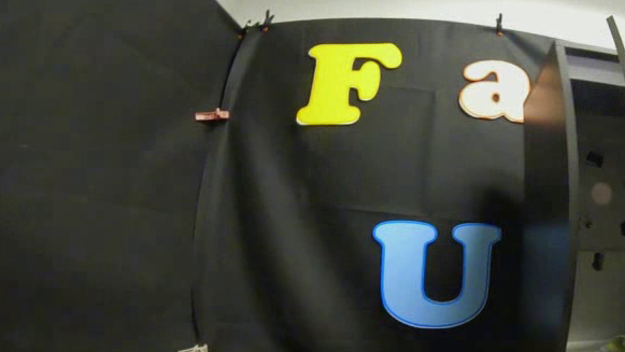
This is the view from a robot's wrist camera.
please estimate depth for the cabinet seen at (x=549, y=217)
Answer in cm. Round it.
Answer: 48 cm
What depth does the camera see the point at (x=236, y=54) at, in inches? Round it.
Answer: 41 in
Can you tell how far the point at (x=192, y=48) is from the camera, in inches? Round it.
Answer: 33 in
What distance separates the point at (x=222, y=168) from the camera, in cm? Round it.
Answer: 94 cm
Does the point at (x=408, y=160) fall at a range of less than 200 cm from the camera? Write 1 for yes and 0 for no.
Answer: 1
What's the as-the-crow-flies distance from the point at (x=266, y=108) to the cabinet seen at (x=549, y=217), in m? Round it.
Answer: 0.81 m
